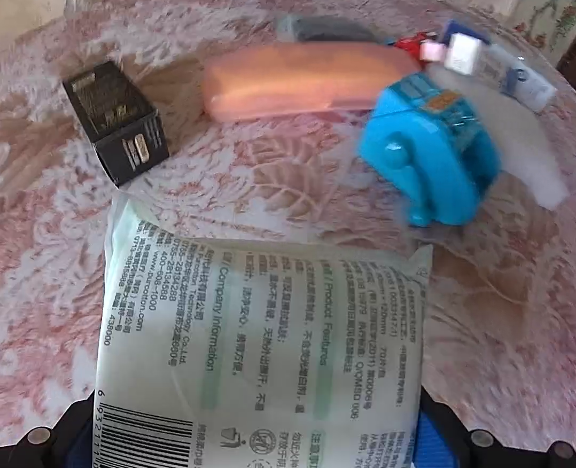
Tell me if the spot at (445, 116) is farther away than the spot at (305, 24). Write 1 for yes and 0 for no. 0
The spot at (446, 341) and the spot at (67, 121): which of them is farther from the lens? The spot at (67, 121).
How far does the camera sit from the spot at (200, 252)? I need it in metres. 0.089m.
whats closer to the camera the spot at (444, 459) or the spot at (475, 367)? The spot at (444, 459).
